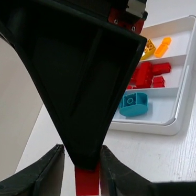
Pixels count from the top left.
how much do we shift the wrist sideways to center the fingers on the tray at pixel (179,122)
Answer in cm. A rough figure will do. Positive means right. 18
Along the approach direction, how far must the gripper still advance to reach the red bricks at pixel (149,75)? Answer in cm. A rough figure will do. 30
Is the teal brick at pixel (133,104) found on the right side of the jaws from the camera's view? Yes.
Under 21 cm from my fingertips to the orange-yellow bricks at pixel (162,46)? No.
